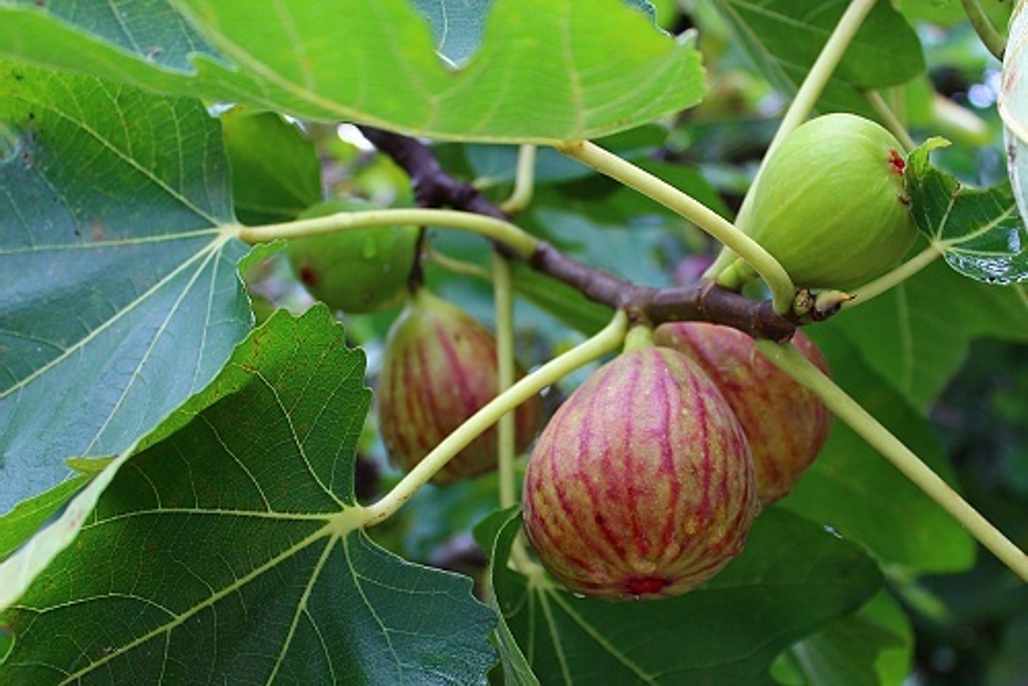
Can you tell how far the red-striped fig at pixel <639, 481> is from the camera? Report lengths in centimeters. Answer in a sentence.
The red-striped fig at pixel <639, 481> lies at roughly 34.5 cm from the camera.
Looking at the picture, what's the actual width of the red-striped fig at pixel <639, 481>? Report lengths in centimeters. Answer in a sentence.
The red-striped fig at pixel <639, 481> is approximately 4.7 cm in width.
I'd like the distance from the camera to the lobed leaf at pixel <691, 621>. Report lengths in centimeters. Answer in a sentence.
The lobed leaf at pixel <691, 621> is at a depth of 42.2 cm.
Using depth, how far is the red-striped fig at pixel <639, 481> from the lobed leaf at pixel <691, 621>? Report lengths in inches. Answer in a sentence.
The vector from the red-striped fig at pixel <639, 481> to the lobed leaf at pixel <691, 621> has a length of 3.4 in.
